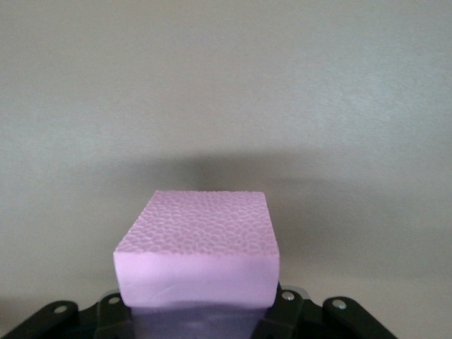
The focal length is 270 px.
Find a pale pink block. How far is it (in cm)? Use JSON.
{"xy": [196, 247], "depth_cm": 10.1}
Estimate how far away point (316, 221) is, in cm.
21.3
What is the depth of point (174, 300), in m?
0.103
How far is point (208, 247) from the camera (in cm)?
10.1
